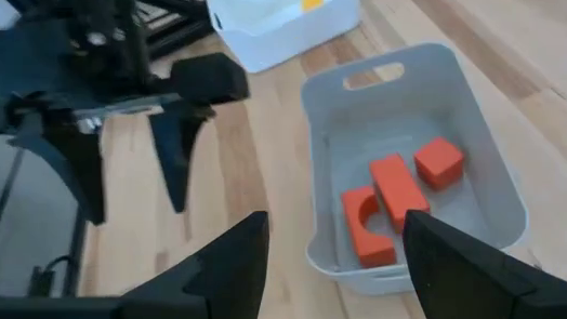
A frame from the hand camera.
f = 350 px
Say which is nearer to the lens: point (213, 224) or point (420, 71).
It's point (420, 71).
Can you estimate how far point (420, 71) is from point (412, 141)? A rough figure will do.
Best guess: 67 mm.
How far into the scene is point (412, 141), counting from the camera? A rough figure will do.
Its depth is about 342 mm.
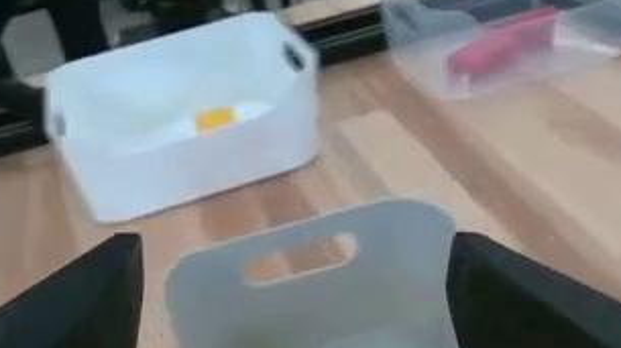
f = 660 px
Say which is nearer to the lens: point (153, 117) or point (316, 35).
It's point (153, 117).
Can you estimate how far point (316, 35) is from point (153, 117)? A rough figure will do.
Best guess: 207 mm.
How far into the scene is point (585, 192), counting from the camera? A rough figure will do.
Its depth is about 439 mm.
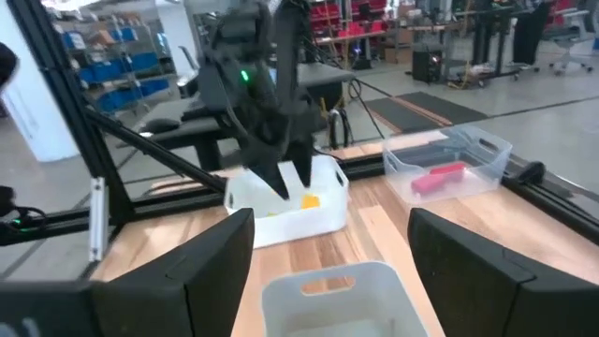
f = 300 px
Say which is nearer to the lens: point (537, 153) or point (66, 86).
It's point (66, 86).
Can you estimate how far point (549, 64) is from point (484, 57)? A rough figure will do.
Best guess: 1103 mm.
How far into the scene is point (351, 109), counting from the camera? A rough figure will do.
Its depth is about 3887 mm.
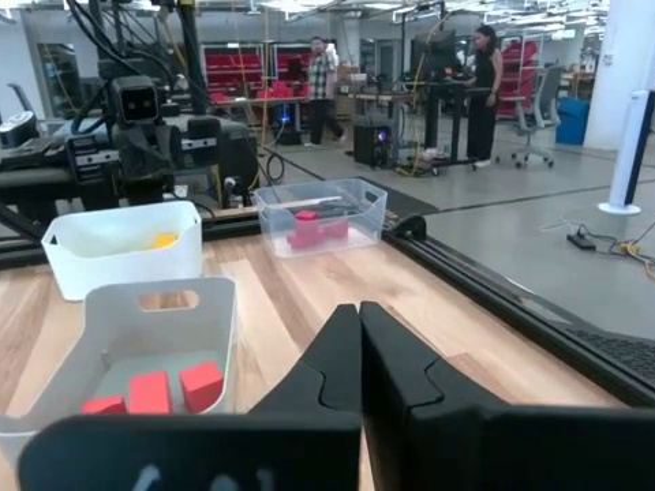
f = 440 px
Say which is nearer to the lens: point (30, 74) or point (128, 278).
It's point (128, 278).
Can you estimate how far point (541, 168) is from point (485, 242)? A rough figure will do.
Best guess: 2527 mm.
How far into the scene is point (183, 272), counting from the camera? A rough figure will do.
Its depth is about 584 mm.
